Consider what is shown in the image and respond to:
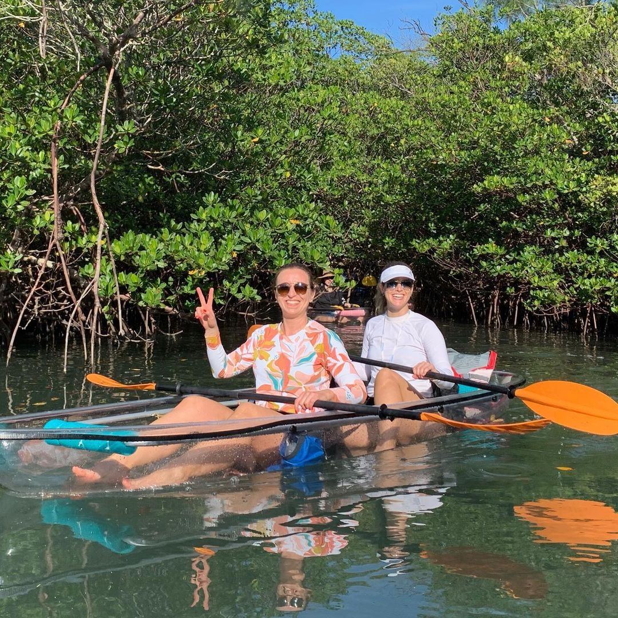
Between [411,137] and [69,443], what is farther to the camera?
[411,137]

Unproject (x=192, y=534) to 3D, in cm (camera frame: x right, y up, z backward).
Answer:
(-53, -104, -371)

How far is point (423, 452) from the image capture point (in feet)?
17.1

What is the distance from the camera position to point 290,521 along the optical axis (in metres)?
3.90

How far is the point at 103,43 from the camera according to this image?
765 centimetres

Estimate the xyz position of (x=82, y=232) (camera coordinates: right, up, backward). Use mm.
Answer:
(-2447, 826, -8742)

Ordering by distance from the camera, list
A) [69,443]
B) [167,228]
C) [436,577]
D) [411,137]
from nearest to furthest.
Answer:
[436,577], [69,443], [167,228], [411,137]

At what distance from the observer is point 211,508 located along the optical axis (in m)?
4.04

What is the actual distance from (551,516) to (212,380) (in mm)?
4582

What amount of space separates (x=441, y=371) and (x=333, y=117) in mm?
6169

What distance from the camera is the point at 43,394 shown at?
702cm

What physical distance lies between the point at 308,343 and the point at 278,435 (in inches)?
22.5

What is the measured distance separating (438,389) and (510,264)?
7.95 meters

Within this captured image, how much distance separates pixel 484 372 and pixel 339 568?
332 centimetres

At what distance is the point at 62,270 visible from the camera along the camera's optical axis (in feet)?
30.2

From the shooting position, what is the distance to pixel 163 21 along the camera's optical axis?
7.46 meters

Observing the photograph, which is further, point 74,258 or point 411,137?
point 411,137

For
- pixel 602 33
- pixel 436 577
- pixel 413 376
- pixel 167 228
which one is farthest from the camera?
pixel 602 33

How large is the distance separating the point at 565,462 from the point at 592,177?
745 centimetres

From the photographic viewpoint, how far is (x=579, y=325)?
43.6 ft

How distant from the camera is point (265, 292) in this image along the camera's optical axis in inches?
459

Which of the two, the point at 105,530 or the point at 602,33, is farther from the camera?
the point at 602,33

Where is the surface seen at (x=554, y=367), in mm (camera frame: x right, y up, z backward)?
(2772, -663, -9141)
